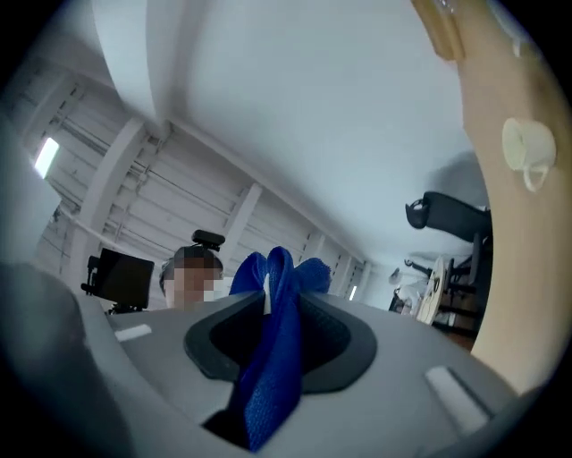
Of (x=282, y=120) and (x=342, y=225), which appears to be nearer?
(x=282, y=120)

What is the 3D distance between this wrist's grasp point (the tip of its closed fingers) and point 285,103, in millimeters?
1019

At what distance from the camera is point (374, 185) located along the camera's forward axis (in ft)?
3.425

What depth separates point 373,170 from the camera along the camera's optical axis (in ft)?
2.978

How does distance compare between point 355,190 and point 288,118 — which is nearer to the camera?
point 288,118

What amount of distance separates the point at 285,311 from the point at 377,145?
40.94 inches

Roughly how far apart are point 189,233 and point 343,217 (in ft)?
6.882

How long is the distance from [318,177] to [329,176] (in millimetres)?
120

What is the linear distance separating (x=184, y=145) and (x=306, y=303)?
207.7 cm

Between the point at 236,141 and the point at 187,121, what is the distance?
0.669 metres

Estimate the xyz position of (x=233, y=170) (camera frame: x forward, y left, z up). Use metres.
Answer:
(1.756, 0.723, 0.770)

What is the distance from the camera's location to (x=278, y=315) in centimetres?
9.1

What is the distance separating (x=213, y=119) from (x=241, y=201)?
100.0cm

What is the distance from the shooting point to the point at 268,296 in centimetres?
9.8

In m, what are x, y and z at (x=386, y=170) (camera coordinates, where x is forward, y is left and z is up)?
(0.841, -0.766, 0.415)

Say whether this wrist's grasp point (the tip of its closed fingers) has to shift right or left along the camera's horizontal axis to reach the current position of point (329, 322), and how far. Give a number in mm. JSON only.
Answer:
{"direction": "right", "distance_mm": 33}

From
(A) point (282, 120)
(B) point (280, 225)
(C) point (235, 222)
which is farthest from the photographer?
(B) point (280, 225)

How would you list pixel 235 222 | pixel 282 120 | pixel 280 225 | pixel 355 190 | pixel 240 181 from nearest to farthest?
pixel 282 120 → pixel 355 190 → pixel 235 222 → pixel 240 181 → pixel 280 225

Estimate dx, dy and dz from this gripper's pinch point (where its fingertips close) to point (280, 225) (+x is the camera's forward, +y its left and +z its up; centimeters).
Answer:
(223.4, 8.1, 4.2)

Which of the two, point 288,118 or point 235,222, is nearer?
point 288,118

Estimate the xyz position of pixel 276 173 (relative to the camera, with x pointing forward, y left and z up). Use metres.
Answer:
(1.535, 0.102, 0.605)

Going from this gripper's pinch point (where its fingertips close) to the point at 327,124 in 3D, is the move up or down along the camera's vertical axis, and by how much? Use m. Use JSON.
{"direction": "up", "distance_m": 0.706}

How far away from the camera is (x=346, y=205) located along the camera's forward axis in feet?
5.006

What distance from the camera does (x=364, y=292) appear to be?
11.298 feet

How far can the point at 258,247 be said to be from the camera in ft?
7.000

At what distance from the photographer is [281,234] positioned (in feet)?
7.778

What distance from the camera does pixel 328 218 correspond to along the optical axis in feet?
6.797
